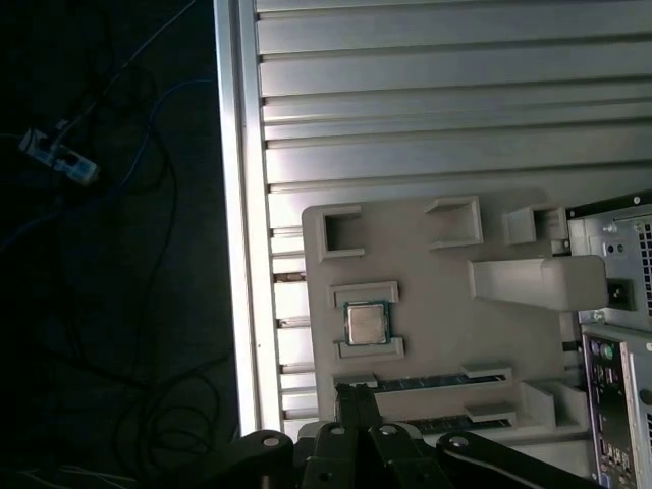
[request] What gripper opening do I need for the small square silver-topped cpu at (368, 325) in m? No need to be exact.
[reply] Around 0.03 m across.
[request] Report the depth value at the small square silver-topped cpu at (368, 325). Give it in m. No need to be exact.
[reply] Somewhere near 0.34 m.
